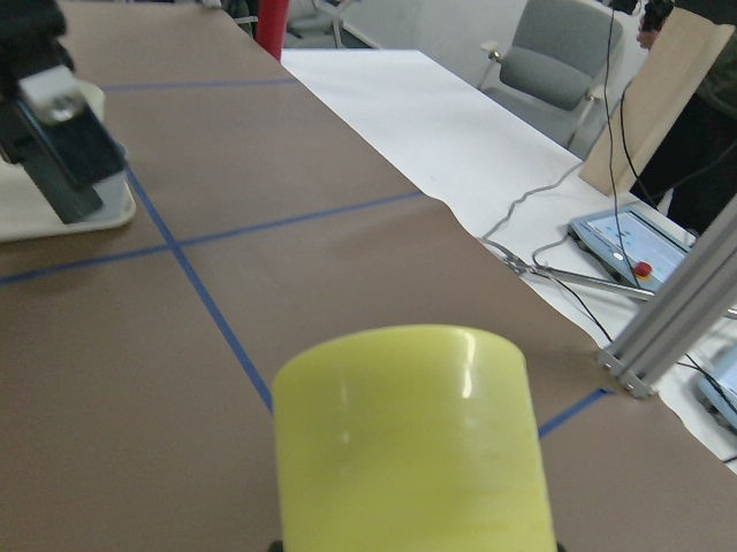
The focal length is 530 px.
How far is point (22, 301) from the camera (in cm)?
51.1
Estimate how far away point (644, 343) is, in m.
0.59
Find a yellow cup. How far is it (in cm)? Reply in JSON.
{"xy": [408, 447], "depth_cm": 11.2}
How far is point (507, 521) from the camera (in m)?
0.11
